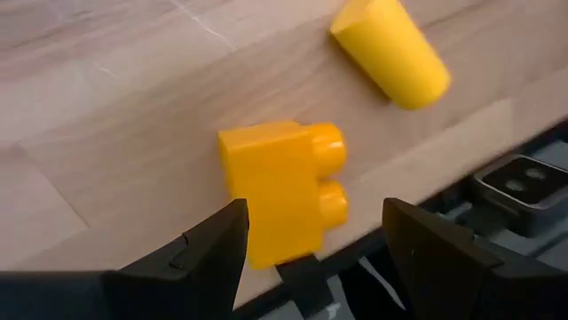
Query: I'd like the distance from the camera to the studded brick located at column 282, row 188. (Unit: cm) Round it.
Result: around 13 cm
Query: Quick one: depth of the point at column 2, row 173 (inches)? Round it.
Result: around 5 in
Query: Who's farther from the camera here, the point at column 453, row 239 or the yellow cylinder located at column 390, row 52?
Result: the yellow cylinder located at column 390, row 52
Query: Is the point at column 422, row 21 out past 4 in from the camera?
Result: yes
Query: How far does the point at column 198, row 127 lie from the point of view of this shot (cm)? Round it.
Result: around 14 cm
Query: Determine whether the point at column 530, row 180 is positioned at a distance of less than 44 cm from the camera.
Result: yes
